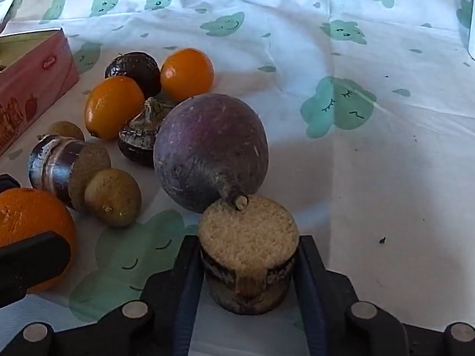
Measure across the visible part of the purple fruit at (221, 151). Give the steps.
Physical span: about 4.5 cm
Endpoints: (153, 157), (267, 147)
Span in the image = sqrt((267 - 153)^2 + (157 - 147)^2) = 114 px
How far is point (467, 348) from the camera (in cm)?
5.5
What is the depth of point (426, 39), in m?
0.308
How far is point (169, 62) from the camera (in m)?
0.210
